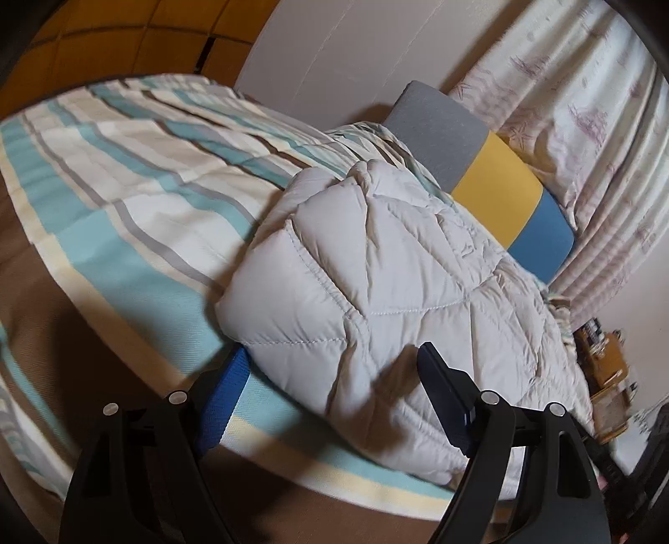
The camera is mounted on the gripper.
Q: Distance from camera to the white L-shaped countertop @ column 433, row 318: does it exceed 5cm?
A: I can't tell, because I don't see any white L-shaped countertop.
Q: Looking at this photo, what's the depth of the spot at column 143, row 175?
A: ~19.0cm
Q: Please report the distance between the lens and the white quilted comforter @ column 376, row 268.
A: ~12.8cm
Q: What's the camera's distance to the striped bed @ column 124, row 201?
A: ~16.1cm
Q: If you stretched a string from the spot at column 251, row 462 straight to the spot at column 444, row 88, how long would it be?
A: ~143.1cm
